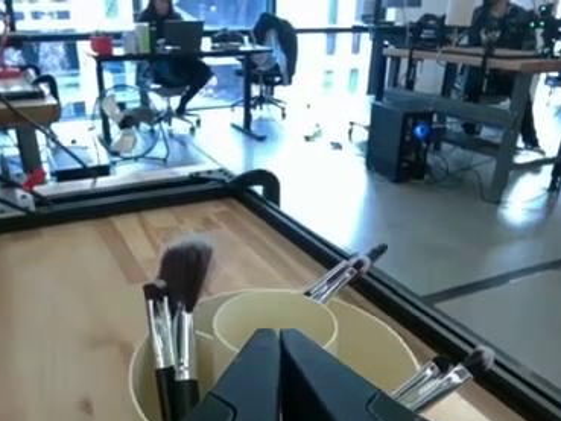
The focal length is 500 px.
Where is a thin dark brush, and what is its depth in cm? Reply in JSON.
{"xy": [186, 260], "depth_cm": 27.8}
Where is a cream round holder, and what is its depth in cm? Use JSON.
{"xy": [368, 347], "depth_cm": 29.8}
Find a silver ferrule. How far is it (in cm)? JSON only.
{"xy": [452, 380], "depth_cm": 21.0}
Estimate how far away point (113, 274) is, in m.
0.537
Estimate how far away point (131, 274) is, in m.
0.537
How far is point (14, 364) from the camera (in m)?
0.402
